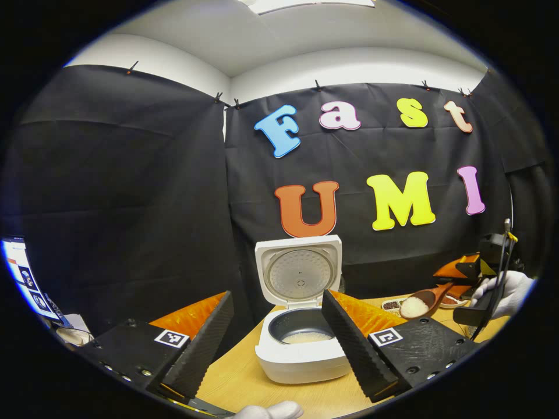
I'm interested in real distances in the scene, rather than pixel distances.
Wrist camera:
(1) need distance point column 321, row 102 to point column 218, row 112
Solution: Approximately 59.6 centimeters
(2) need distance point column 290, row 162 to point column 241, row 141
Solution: Approximately 33.1 centimeters
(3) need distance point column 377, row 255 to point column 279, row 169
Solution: Approximately 67.1 centimeters
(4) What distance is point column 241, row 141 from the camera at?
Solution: Approximately 97.8 centimeters
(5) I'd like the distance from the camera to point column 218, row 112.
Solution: Approximately 92.2 centimeters
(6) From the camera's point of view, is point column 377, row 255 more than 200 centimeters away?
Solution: No
